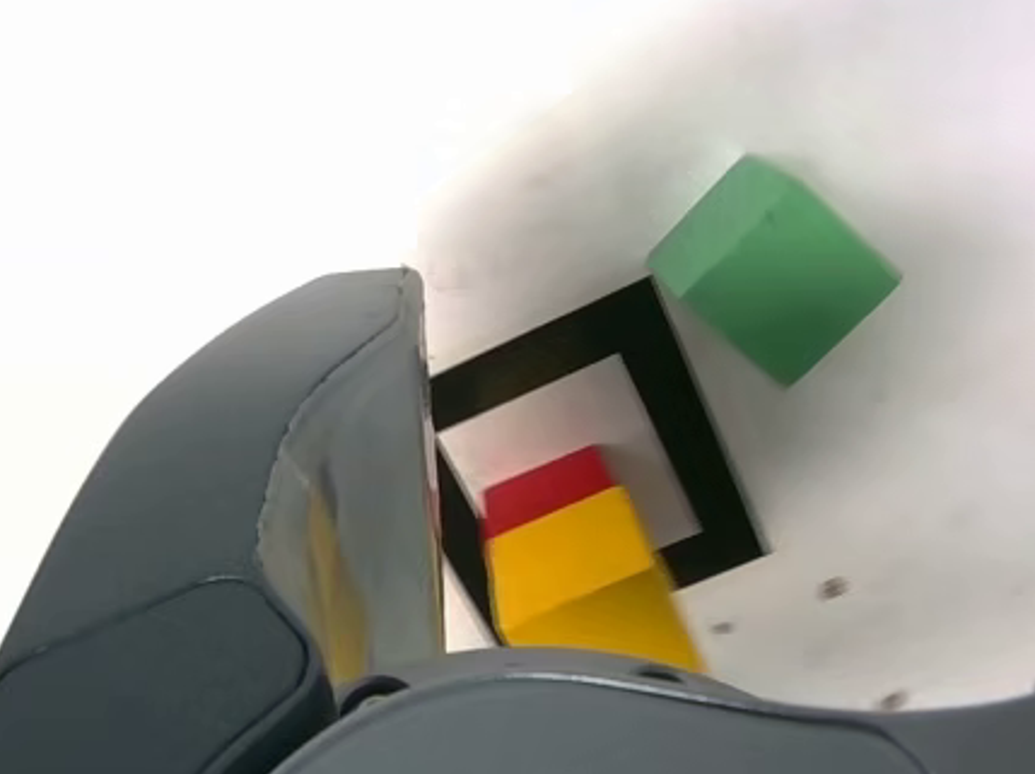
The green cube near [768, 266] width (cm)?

5.3 centimeters

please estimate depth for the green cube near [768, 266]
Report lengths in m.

0.232 meters

